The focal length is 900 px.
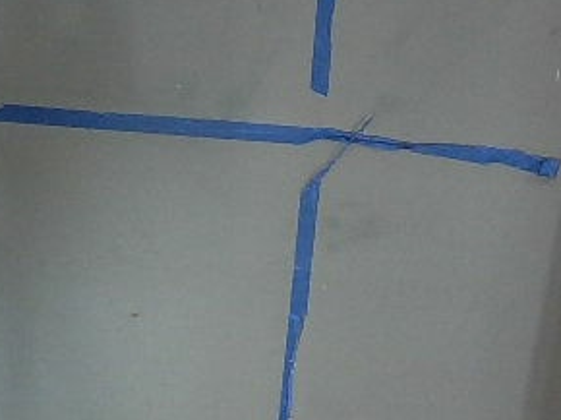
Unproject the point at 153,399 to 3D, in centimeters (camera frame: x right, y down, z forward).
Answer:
(-7.3, 10.9, 51.3)

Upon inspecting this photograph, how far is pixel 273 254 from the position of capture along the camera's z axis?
503mm

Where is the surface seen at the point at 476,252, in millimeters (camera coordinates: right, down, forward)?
(109, 24, 509)

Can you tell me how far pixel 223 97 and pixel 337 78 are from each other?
0.206 ft

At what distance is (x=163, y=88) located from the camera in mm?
486

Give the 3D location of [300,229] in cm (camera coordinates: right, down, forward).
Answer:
(1.1, 1.1, 50.2)

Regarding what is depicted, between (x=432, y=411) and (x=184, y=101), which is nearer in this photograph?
(x=184, y=101)

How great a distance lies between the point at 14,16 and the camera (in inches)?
18.73

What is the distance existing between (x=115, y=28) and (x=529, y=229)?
0.830 ft

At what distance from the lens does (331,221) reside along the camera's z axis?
0.502m

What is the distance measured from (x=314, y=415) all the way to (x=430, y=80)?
199 mm

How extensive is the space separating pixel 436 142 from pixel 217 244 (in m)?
0.133

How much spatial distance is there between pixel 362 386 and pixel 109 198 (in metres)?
0.179

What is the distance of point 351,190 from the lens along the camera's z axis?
0.500m

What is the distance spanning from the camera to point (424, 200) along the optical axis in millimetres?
503

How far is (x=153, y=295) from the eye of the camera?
504 mm

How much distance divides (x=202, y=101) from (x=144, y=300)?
0.383ft

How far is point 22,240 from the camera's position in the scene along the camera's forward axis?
19.49 inches

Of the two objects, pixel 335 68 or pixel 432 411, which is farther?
pixel 432 411

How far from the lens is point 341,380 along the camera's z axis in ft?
1.695
